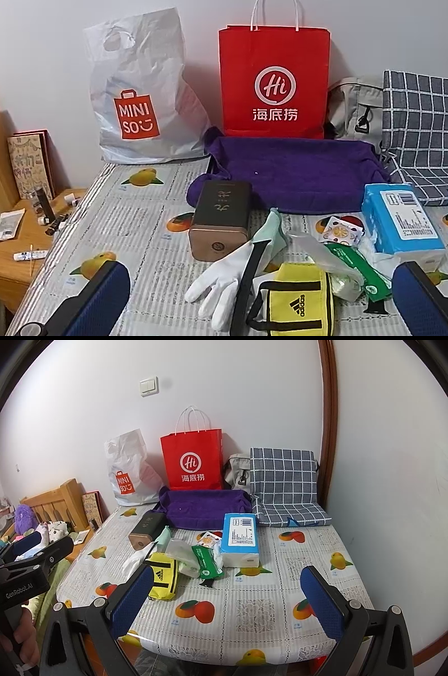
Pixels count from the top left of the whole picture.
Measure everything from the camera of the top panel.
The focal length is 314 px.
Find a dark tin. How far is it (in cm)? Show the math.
Position in the image: (219, 225)
Endpoints: (192, 220), (248, 223)
Size in the image = sqrt((248 - 192)**2 + (223 - 220)**2) = 56 px
Physical size ~ 8.0 cm
Distance from the camera = focal length * physical size / size in the image = 314 * 8.0 / 56 = 44.9 cm
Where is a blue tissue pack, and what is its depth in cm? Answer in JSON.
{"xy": [402, 223], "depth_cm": 42.2}
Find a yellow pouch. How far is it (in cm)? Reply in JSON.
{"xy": [304, 317], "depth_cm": 33.0}
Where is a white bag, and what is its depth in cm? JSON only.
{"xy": [144, 91], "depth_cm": 54.0}
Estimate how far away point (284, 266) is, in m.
0.348
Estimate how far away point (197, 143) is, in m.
0.660
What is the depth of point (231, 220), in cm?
42.2
